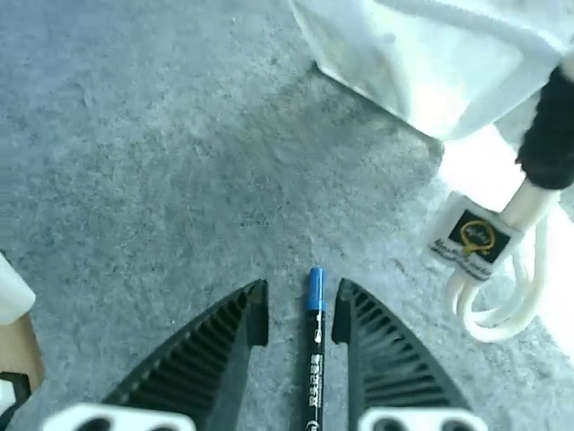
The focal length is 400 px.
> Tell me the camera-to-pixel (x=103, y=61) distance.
28.1cm
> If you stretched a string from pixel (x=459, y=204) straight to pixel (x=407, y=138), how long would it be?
15.6cm
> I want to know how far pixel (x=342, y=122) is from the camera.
29.4cm
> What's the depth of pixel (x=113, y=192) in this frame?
23.3cm
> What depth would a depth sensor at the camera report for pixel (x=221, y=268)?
22.3cm
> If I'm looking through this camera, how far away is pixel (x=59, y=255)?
21.1cm
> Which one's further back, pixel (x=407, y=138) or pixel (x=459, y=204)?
pixel (x=407, y=138)
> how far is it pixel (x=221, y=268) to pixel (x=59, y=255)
8.3cm
